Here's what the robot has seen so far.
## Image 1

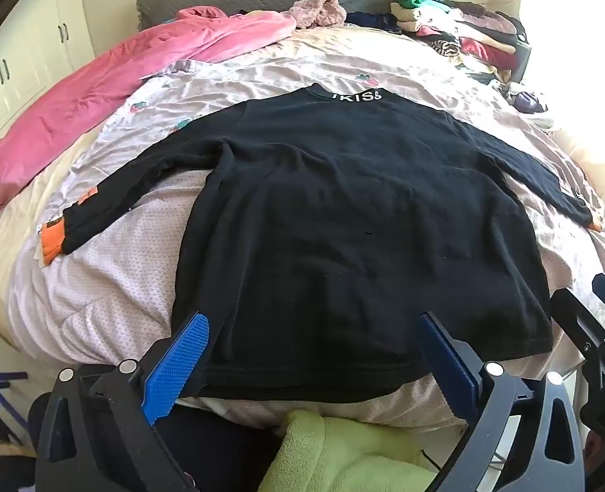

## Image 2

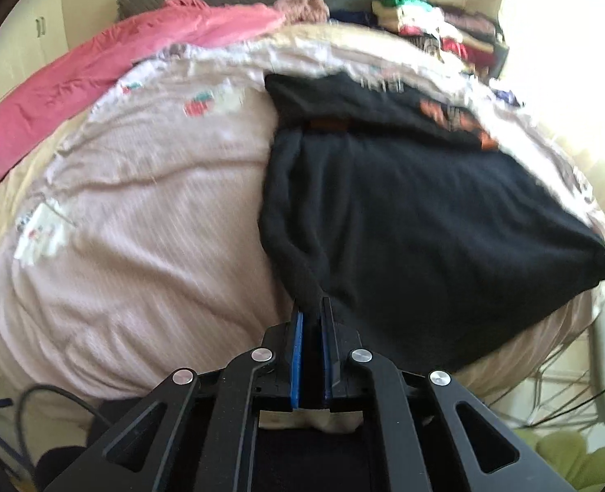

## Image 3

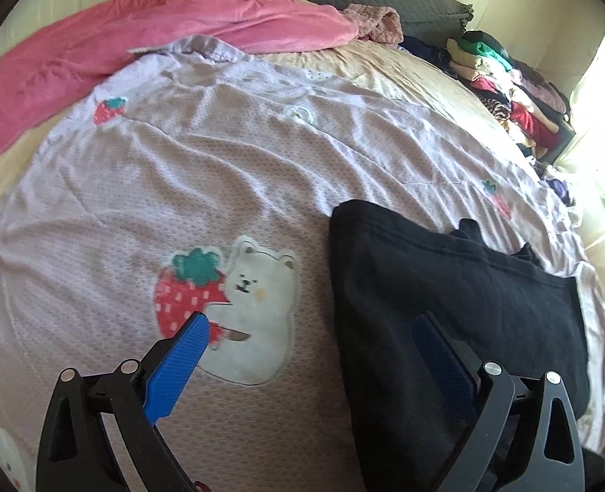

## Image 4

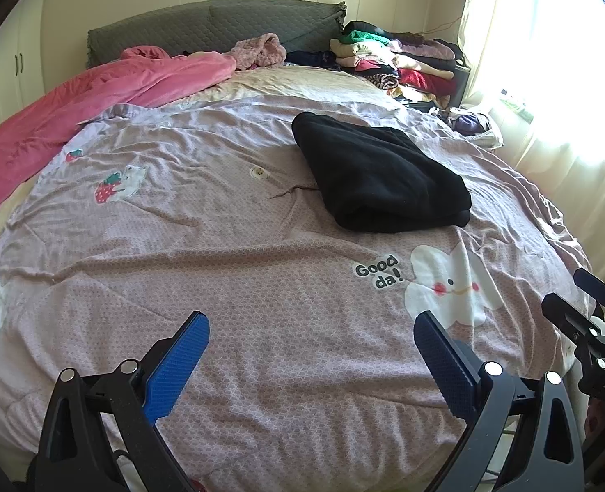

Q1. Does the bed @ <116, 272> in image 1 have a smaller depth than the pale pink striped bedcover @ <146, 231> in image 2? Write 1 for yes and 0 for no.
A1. 0

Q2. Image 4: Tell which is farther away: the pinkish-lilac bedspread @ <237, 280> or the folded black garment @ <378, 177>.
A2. the folded black garment

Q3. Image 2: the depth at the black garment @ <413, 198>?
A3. 8.1 inches

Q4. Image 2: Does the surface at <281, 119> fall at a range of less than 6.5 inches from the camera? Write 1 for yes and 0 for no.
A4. 0

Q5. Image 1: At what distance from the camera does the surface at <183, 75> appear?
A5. 22.5 inches

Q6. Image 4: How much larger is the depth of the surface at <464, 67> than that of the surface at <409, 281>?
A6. 42.9 inches

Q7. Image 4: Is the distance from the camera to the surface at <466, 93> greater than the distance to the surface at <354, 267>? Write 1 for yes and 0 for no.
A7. 1

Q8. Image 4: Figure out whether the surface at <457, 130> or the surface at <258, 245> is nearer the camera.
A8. the surface at <258, 245>

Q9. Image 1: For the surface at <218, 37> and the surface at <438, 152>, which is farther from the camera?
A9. the surface at <218, 37>

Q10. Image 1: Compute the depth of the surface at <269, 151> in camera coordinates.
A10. 11.4 inches

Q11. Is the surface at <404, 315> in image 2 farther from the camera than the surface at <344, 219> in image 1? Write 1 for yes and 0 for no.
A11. 0

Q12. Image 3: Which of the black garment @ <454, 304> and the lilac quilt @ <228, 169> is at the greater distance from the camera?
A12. the lilac quilt

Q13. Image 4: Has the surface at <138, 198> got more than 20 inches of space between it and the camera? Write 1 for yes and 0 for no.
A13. 0

